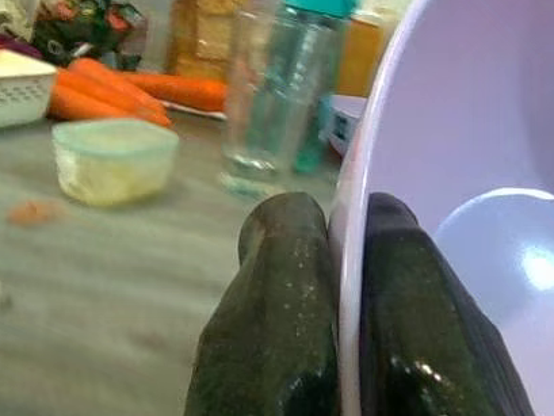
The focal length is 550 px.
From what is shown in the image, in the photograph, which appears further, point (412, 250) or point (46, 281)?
point (46, 281)

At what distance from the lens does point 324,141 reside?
555 mm

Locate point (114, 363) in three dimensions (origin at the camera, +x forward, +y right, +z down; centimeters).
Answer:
(23.9, -7.1, 6.8)

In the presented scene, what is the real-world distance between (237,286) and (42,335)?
0.697ft

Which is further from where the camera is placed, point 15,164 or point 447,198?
point 15,164

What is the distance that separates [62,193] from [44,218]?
4.7cm

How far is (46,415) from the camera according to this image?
20.7cm

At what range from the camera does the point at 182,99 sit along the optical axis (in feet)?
2.243

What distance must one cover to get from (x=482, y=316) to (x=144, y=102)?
21.91 inches

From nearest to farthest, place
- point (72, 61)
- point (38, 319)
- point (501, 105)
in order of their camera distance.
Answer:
point (501, 105), point (38, 319), point (72, 61)

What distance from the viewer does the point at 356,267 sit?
0.220ft

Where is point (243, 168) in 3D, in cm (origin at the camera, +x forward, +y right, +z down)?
(45.9, -2.8, -3.3)

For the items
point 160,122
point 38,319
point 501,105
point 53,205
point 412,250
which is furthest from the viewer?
point 160,122

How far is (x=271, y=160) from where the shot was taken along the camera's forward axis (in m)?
0.457

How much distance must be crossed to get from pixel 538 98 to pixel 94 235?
11.25 inches

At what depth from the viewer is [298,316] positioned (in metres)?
0.060

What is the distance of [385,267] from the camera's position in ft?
0.217

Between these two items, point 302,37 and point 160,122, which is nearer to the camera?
point 302,37

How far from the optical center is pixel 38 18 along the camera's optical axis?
68.0 cm

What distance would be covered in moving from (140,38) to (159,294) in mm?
514

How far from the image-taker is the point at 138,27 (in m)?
0.708

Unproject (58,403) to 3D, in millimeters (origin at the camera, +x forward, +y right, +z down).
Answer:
(213, -85, 76)

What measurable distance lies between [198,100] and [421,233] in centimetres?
63.7
